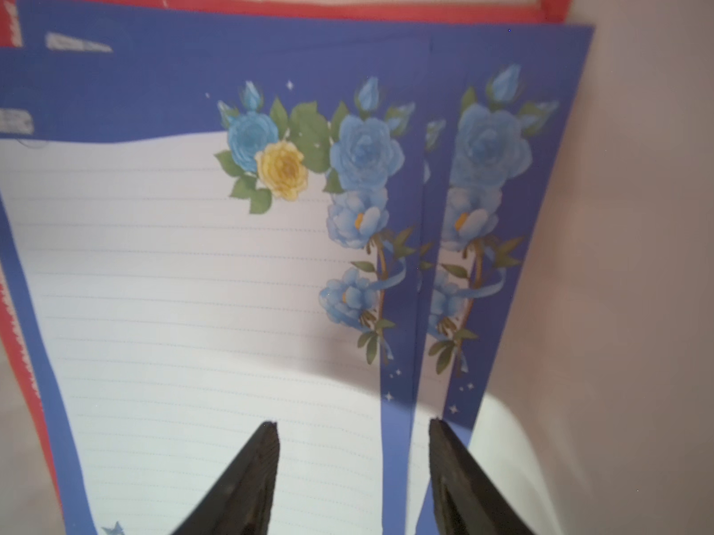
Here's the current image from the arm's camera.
> What is the remaining forward travel for the fingers to reach the stationery paper at (193, 326) in centimetres? Round it.
4 cm
> Give the horizontal offset in the image from the fingertips to the stationery paper at (193, 326).
A) right by 7 cm
B) left by 7 cm
B)
